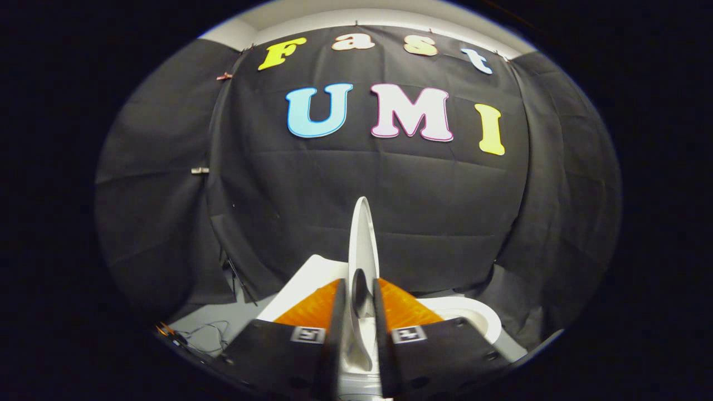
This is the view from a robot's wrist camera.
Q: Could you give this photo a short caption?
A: Gripper at work before a lettered backdrop
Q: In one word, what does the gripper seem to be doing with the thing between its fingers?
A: Grasping
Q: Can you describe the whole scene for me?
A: A wide, round fisheye view shows a gripper with orange and black fingers holding a thin white object upright. Other white objects sit on a light surface around it. Behind them hangs dark cloth decorated with colorful letters.
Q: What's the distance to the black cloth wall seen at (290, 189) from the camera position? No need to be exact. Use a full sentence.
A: The distance between the lens and the black cloth wall seen at (290, 189) is 74 cm.
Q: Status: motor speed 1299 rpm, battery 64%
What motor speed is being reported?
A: The motor speed is reported as 1299 rpm.
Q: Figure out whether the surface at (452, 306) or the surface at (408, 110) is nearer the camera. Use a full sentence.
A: Of the two, the surface at (408, 110) and the surface at (452, 306), the one nearest the camera is the surface at (452, 306).
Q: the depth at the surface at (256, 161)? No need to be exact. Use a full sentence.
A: The camera is separated from the surface at (256, 161) by 71 cm.
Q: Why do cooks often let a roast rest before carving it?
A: Resting helps the meat hold on to more of its juices when it's cut.
